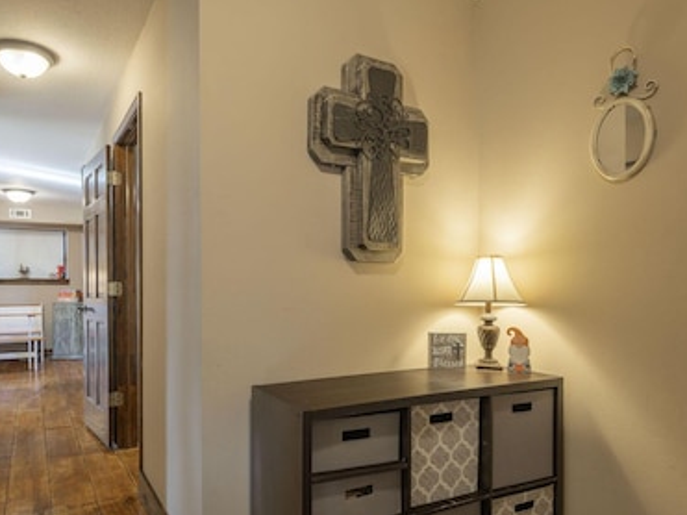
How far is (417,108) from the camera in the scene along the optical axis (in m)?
2.11

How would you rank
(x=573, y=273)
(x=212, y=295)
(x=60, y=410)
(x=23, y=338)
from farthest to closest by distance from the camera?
(x=23, y=338) > (x=60, y=410) > (x=573, y=273) > (x=212, y=295)

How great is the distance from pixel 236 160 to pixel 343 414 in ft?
2.93

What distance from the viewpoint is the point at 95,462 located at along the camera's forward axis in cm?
270

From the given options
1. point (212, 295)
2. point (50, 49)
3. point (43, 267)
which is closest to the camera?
point (212, 295)

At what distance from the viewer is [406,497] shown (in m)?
1.47

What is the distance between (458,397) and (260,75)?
128 centimetres

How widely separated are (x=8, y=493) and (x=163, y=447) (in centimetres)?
107

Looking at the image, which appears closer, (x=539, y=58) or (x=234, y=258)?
(x=234, y=258)

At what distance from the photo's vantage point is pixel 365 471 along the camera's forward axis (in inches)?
54.8

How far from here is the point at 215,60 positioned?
160cm

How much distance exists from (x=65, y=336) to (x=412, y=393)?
666 centimetres

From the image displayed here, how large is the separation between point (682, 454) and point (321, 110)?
5.31ft

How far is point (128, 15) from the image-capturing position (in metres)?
2.35

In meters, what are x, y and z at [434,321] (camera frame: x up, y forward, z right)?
(-0.28, 2.08, 0.37)

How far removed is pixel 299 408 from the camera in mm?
1306

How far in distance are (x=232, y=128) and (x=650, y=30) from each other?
1406mm

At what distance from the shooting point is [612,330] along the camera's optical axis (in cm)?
180

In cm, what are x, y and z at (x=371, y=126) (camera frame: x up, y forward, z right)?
(49, 188, 9)

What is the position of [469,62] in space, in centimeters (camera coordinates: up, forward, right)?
(87, 233, 55)

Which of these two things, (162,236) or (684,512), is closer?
(684,512)

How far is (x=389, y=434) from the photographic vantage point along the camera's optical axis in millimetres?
1469

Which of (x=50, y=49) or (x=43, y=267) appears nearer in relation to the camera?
(x=50, y=49)
